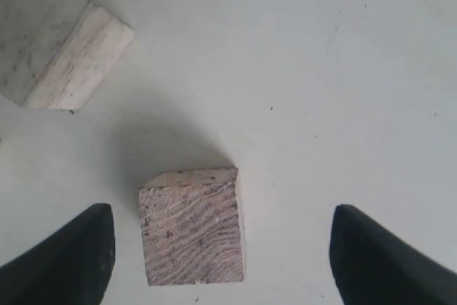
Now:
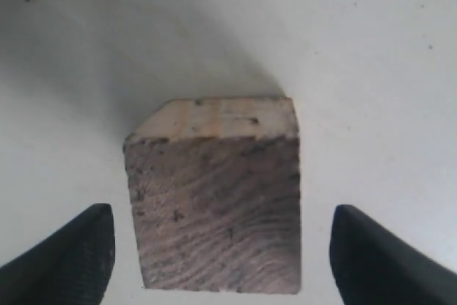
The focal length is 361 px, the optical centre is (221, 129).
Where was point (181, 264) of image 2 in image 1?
[171, 267]
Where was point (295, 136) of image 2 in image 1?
[232, 182]
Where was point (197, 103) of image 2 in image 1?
[179, 172]
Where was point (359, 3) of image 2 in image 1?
[274, 113]
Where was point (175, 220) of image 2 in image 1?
[167, 237]
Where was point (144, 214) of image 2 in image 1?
[149, 234]
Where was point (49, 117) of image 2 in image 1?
[79, 187]
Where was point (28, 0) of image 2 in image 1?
[73, 113]
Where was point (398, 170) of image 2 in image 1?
[310, 212]
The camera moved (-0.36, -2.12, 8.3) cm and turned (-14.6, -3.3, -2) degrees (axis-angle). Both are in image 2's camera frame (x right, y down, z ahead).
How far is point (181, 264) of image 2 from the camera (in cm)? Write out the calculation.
Same point in image 1: (171, 267)
Lens distortion: small
With the camera's turn undone = (171, 267) rotated by (14.6, 3.3, 2) degrees = (192, 167)
Disparity in y = 167 − 264 = -97 px
Pixels from centre = 167 − 129 = 38 px
Depth = (focal length × move down − pixels from centre × move ahead) ÷ disparity = (361 × (-2.12) − 38 × 8.3) ÷ (-97) = (-765.32 − 315.4) ÷ (-97) = -1080.72 ÷ (-97) = 11.1 cm
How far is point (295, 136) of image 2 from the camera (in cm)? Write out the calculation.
Same point in image 1: (232, 182)
Lens distortion: small
With the camera's turn undone = (232, 182) rotated by (14.6, 3.3, 2) degrees = (253, 90)
Disparity in y = 90 − 136 = -46 px
Pixels from centre = 90 − 129 = -39 px
Depth = (focal length × move down − pixels from centre × move ahead) ÷ disparity = (361 × (-2.12) − (-39) × 8.3) ÷ (-46) = (-765.32 − (-323.7)) ÷ (-46) = -441.62 ÷ (-46) = 9.6 cm
